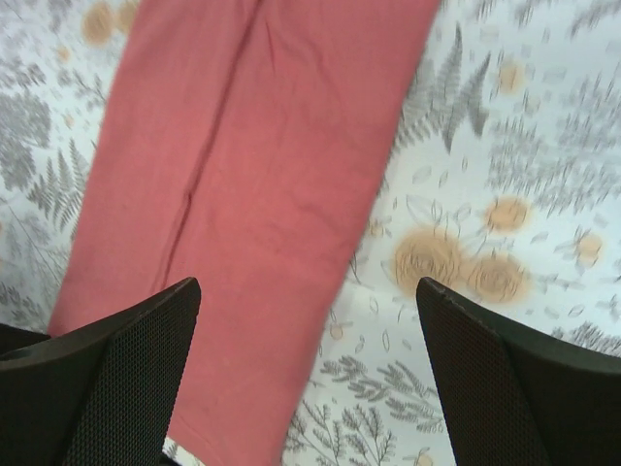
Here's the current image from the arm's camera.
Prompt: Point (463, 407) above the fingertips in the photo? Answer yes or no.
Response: No.

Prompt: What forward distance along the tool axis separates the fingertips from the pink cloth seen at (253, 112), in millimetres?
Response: About 178 mm.

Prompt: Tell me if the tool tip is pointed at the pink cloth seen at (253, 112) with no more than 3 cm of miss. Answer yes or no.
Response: No.

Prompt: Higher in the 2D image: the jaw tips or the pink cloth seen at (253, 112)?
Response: The pink cloth seen at (253, 112).

